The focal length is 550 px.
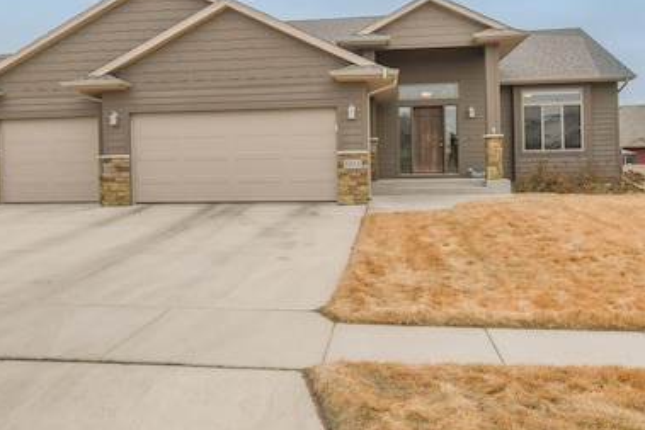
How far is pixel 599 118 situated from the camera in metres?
17.6

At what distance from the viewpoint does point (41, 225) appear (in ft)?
35.1

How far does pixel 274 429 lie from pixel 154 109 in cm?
1083

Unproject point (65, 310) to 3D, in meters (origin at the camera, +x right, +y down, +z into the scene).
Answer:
(-2.55, 0.93, 5.42)

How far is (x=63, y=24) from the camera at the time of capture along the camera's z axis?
45.1 feet

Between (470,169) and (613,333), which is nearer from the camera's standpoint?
(613,333)

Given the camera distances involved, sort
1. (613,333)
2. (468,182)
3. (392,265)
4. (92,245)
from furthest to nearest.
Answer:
(468,182), (92,245), (392,265), (613,333)

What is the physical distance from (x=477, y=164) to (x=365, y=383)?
13903 mm

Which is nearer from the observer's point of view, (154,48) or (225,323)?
(225,323)

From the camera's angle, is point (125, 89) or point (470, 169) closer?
point (125, 89)

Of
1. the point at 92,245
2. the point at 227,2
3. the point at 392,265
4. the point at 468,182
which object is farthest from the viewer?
the point at 468,182

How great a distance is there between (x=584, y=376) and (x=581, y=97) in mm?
15841

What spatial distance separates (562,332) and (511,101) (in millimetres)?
14218

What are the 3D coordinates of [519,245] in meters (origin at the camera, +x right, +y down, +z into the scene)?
(2.65, 0.38, 7.62)

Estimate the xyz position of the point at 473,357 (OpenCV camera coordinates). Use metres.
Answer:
(1.11, 1.04, 4.26)

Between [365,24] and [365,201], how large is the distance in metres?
8.62

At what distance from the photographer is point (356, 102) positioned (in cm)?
1235

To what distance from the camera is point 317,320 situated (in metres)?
5.19

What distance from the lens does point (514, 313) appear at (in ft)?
17.3

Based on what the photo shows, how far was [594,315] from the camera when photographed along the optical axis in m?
5.21

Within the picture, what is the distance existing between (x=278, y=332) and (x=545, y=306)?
2.59 metres

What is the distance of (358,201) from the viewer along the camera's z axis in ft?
40.8

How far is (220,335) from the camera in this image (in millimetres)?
4736
